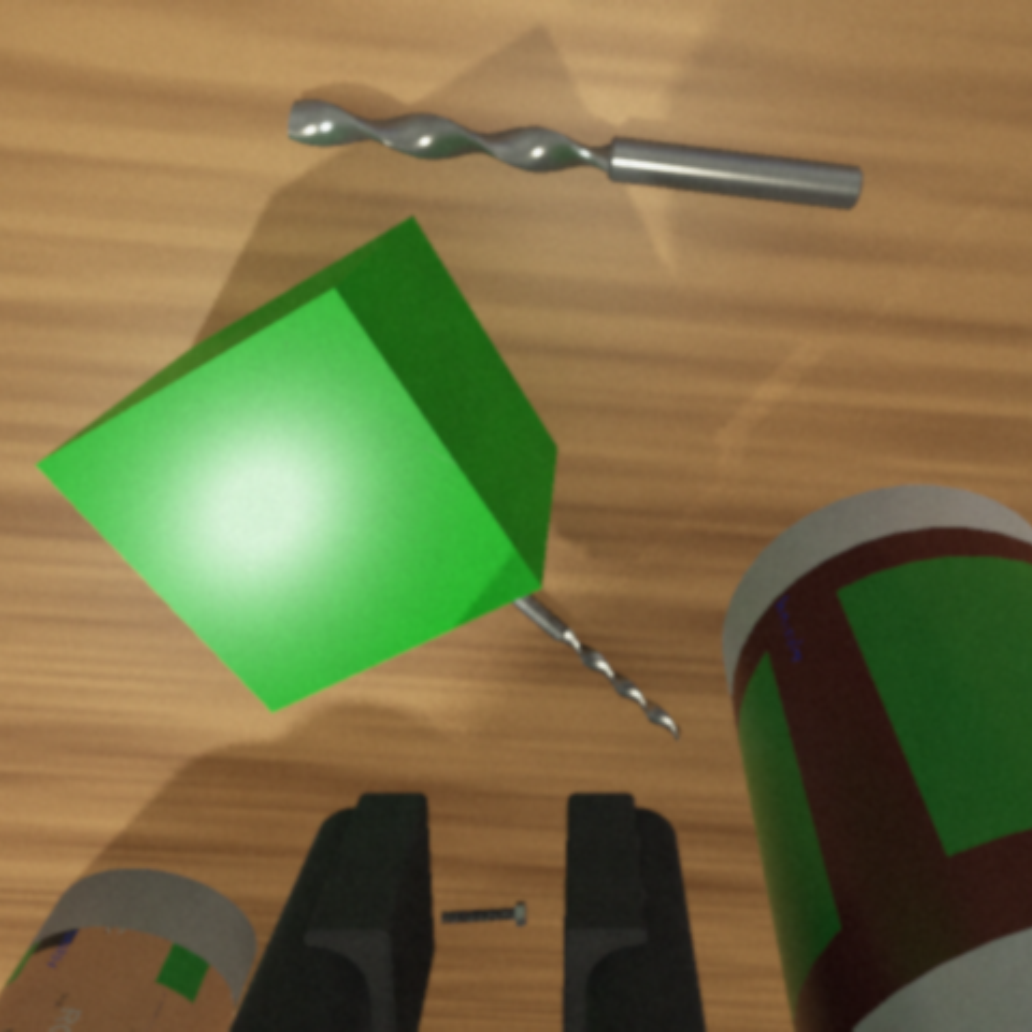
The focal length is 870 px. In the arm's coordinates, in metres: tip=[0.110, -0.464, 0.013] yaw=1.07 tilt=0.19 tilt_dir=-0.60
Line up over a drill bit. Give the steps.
Drill bit: at (594, 661)
Going straight down, the gripper lands at: (531, 623)
Gap right in the image ~ 0.012 m
Gap up in the image ~ -0.007 m
Image right, in the arm's axes = (cos(yaw), sin(yaw)) = (cos(1.07), sin(1.07)) = (0.480, 0.877)
Image up, in the arm's axes = (-sin(yaw), cos(yaw)) = (-0.877, 0.480)
Move = gap right * image right + gap up * image up = 0.012 * (0.480, 0.877) + (-0.007) * (-0.877, 0.480) = (0.012, 0.007) m
Target = tip + move = (0.110, -0.464) + (0.012, 0.007) = (0.122, -0.457) m
Distance to move = sqrt(0.012**2 + 0.007**2) = 0.014 m
Lined up to begin with (within 0.02 m)? 0.014 < 0.02, so yes
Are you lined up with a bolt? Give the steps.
Bolt: at (489, 914)
Going straight down, the gripper lands at: (531, 623)
Gap right in the image ~ -0.011 m
Gap up in the image ~ -0.081 m
Image right, in the arm's axes = (cos(yaw), sin(yaw)) = (cos(1.07), sin(1.07)) = (0.480, 0.877)
Image up, in the arm's axes = (-sin(yaw), cos(yaw)) = (-0.877, 0.480)
Move = gap right * image right + gap up * image up = -0.011 * (0.480, 0.877) + (-0.081) * (-0.877, 0.480) = (0.066, -0.049) m
Target = tip + move = (0.110, -0.464) + (0.066, -0.049) = (0.176, -0.513) m
Distance to move = sqrt(0.066**2 + (-0.049)**2) = 0.082 m
Lined up (within 0.02 m)? 0.082 >= 0.02, so no
